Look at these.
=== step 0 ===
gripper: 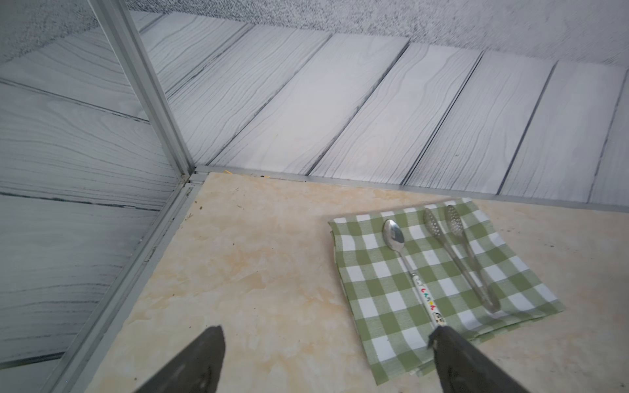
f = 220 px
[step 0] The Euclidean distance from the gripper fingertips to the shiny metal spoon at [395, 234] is 31 cm.
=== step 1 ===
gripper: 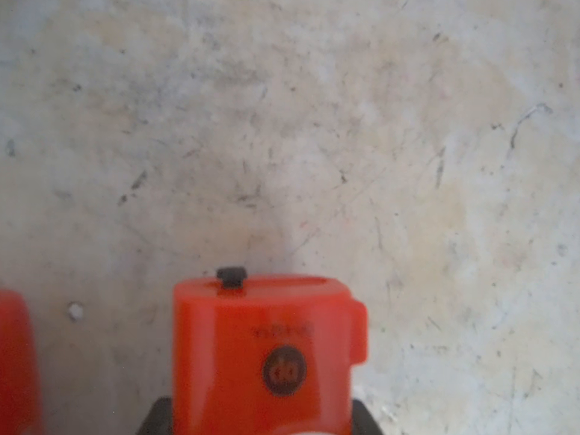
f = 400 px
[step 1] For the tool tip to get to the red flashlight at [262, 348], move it 0 cm to the right, 4 cm up and 2 cm back.
